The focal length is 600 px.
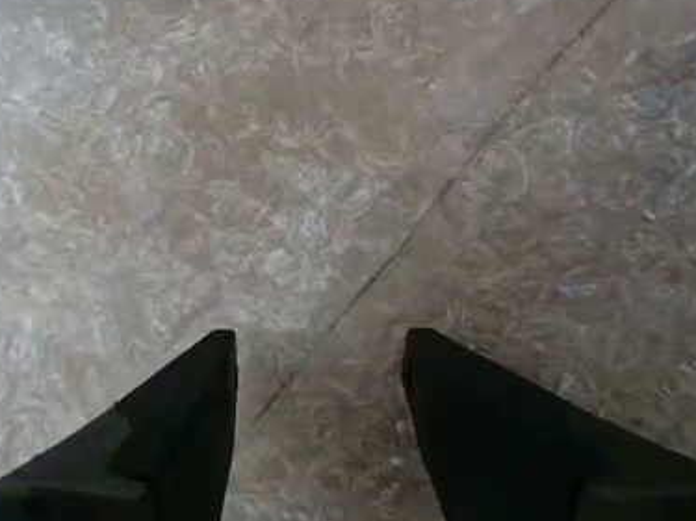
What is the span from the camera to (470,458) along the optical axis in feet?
0.27

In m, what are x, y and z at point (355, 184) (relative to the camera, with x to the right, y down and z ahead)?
(0.001, -0.015, 0.120)

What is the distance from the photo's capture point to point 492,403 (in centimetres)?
7.9

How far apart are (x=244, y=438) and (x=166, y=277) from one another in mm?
37

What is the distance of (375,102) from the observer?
12.2 centimetres

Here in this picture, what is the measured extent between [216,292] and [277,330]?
0.01 meters

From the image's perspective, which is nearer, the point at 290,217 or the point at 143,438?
the point at 143,438

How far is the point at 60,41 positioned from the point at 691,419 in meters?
0.15

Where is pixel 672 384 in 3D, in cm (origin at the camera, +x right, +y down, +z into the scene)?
(5.4, 2.1, 10.7)

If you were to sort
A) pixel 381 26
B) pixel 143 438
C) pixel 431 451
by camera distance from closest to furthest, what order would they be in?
1. pixel 143 438
2. pixel 431 451
3. pixel 381 26

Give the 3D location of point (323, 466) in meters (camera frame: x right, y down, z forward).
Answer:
(-0.005, 0.039, 0.114)

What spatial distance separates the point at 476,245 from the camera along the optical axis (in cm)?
11.5

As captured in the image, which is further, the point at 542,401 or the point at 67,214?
the point at 67,214

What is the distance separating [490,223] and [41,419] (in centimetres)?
10.2

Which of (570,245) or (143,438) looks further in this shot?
(570,245)

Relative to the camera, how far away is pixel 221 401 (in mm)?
85

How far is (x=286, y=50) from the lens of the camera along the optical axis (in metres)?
0.13

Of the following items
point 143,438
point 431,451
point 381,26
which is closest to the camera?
point 143,438

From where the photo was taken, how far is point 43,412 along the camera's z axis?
0.12 metres

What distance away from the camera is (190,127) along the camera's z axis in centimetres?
12.7

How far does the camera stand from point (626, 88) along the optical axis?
115 mm

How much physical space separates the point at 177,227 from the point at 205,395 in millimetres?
58

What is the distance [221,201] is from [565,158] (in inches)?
2.63
